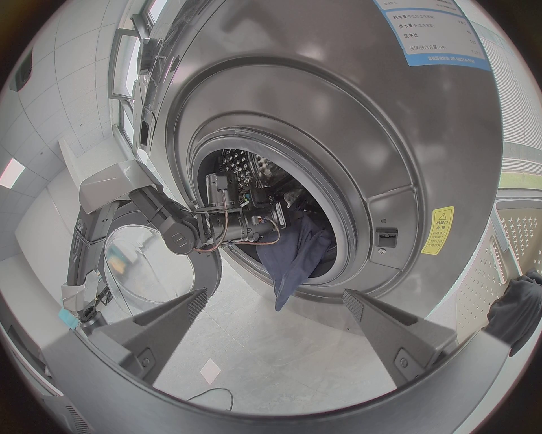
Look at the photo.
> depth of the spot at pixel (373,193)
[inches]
approx. 4.3 inches
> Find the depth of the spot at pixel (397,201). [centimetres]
approx. 9.6 centimetres
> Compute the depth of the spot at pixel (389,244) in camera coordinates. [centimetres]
approx. 12.4 centimetres
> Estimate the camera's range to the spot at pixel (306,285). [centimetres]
approx. 29.2 centimetres
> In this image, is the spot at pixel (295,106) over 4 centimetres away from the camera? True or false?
true
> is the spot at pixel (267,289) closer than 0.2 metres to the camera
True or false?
false
